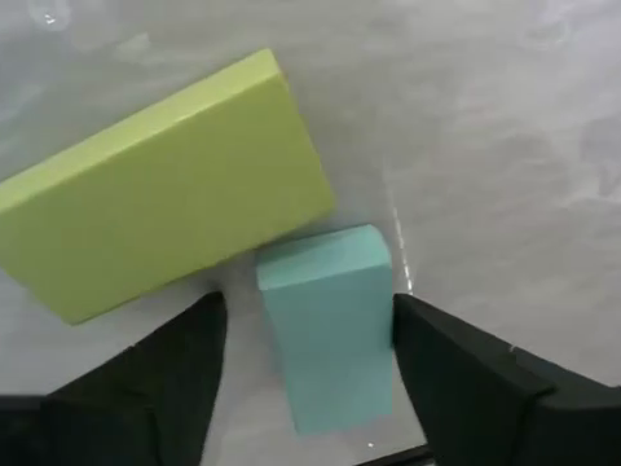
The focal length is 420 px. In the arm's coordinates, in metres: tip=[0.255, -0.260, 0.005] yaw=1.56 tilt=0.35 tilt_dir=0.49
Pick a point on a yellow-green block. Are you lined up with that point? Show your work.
Yellow-green block: pixel (152, 201)
Spot straight below the gripper: (310, 309)
Gap right in the picture: about -0.032 m
Gap up in the picture: about 0.043 m
Picture right, in the arm's axes = (cos(yaw), sin(yaw)) = (cos(1.56), sin(1.56)) = (0.011, 1.000)
Picture up, in the arm's axes = (-sin(yaw), cos(yaw)) = (-1.000, 0.011)
Move = gap right * picture right + gap up * picture up = -0.032 * (0.011, 1.000) + 0.043 * (-1.000, 0.011) = (-0.043, -0.032) m
New position = tip + move = (0.255, -0.260) + (-0.043, -0.032) = (0.212, -0.292) m
Distance to move = sqrt((-0.043)^2 + (-0.032)^2) = 0.054 m
Lined up (within 0.02 m)? 0.054 >= 0.02, so no
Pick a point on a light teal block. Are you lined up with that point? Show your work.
Light teal block: pixel (329, 322)
Spot straight below the gripper: (310, 309)
Gap right in the picture: about 0.001 m
Gap up in the picture: about 0.011 m (as if seen from straight overhead; perspective puts the point's pixel below the landing spot)
Picture right, in the arm's axes = (cos(yaw), sin(yaw)) = (cos(1.56), sin(1.56)) = (0.011, 1.000)
Picture up, in the arm's axes = (-sin(yaw), cos(yaw)) = (-1.000, 0.011)
Move = gap right * picture right + gap up * picture up = 0.001 * (0.011, 1.000) + 0.011 * (-1.000, 0.011) = (-0.011, 0.001) m
New position = tip + move = (0.255, -0.260) + (-0.011, 0.001) = (0.244, -0.259) m
Distance to move = sqrt((-0.011)^2 + 0.001^2) = 0.011 m
Lined up (within 0.02 m)? 0.011 < 0.02, so yes
